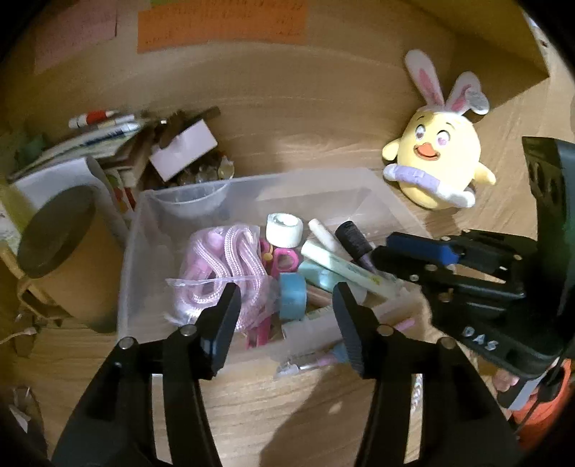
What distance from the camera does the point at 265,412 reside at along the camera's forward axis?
0.429ft

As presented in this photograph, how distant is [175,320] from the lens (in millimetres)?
135

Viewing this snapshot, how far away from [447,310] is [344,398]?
12.2cm

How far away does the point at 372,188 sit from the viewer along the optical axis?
24.8cm

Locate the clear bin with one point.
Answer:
(129,251)

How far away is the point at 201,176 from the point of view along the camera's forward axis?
21.9 centimetres

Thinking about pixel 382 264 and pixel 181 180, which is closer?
pixel 382 264

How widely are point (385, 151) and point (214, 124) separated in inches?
11.96

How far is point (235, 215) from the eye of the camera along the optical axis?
23.8cm

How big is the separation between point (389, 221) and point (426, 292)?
0.14 m

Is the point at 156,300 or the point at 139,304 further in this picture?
the point at 156,300

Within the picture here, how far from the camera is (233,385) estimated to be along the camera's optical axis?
0.14 meters

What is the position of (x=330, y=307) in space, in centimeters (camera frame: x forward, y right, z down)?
(17.2, 3.5, 6.1)

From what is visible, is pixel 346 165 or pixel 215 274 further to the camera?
pixel 346 165

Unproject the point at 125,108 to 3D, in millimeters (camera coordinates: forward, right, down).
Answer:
(192, -206, -158)

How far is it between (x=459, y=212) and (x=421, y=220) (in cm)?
13.5

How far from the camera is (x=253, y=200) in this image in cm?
23.0

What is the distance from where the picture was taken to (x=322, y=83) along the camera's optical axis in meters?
0.26
